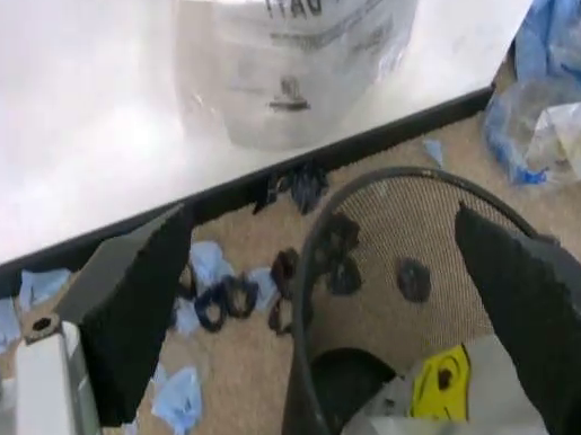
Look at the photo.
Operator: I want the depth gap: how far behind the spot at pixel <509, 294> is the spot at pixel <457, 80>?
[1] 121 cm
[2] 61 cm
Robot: 2
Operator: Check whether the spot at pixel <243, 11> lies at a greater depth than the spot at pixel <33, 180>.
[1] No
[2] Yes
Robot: 1
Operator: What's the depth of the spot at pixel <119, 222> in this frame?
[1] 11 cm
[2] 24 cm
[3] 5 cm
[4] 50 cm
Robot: 4
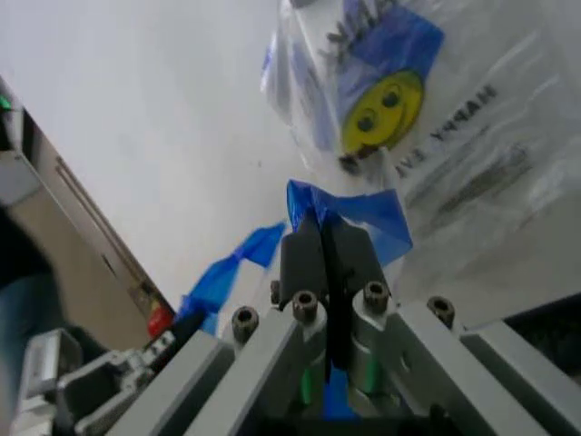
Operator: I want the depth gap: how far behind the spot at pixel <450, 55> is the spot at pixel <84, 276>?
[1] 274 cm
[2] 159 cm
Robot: 2
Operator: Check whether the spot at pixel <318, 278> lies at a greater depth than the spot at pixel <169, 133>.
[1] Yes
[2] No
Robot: 2
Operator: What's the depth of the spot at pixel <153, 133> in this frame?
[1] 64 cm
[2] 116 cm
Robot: 1
